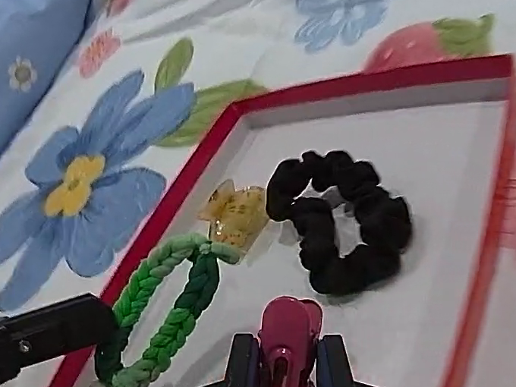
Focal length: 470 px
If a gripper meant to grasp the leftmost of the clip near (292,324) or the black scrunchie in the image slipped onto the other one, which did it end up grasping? The black scrunchie.
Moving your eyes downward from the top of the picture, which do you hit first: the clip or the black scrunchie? The black scrunchie.
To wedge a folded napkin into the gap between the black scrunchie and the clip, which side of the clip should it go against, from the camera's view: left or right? Right.
